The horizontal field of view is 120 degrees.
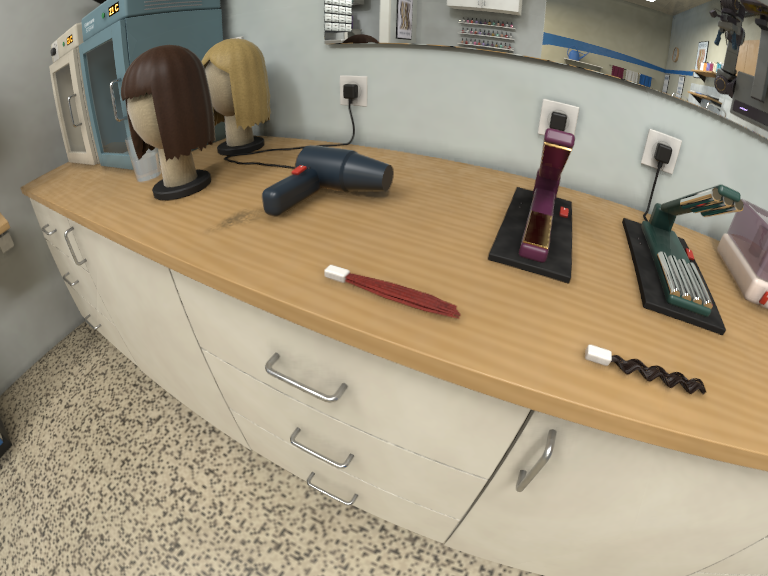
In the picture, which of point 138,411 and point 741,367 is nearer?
point 741,367

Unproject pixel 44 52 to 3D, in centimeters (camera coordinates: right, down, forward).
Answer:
(-144.3, -100.1, 83.1)

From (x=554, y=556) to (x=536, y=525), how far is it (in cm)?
18.4

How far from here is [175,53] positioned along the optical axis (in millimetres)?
511

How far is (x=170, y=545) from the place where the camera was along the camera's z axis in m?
0.75

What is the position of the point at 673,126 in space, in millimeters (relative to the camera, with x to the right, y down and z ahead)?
(627, -350, 563)

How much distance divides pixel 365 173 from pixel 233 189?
29.0cm

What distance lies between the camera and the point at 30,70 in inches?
31.92

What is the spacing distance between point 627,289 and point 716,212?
188 millimetres

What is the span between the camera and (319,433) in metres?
0.64

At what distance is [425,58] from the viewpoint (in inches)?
29.18

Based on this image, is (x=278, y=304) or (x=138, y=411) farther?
(x=138, y=411)

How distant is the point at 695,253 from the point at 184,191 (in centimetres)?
105.8

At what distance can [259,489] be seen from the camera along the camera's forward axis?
946mm

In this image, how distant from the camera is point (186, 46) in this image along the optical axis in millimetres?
783

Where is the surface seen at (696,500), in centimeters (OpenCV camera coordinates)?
(44.3, 30.1, 32.0)

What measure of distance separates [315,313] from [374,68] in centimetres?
71.0

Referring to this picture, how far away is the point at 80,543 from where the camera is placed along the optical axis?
2.180 feet

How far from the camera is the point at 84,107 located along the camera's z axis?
2.757ft

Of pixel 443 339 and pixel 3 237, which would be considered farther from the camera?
pixel 3 237

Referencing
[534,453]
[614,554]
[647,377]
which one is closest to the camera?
[647,377]

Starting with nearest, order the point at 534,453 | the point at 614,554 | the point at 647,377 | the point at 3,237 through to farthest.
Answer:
the point at 647,377
the point at 534,453
the point at 614,554
the point at 3,237

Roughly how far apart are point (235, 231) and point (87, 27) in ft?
3.18
